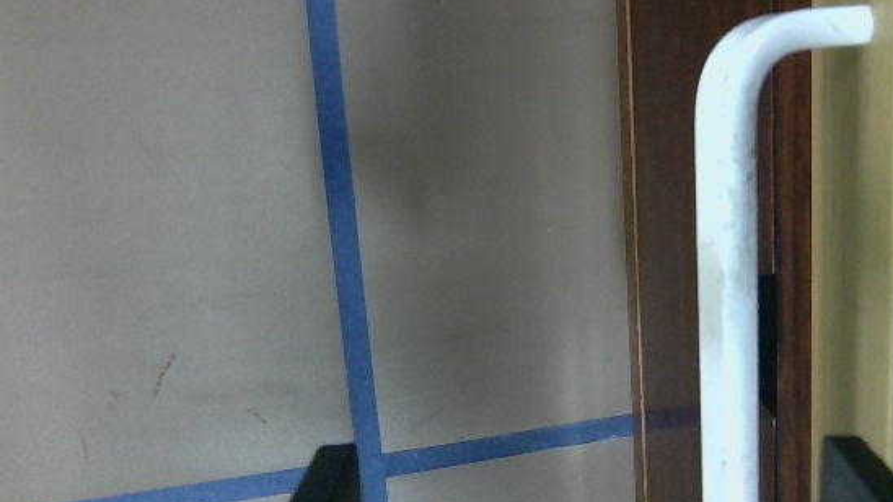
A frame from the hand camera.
Where's the white bar handle near [729, 281] relative to you, gripper frame, all three ways? I need it in millimetres. Answer in JSON. Use signs: + is right and down and forward.
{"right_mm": 26, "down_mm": -41, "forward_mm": -12}

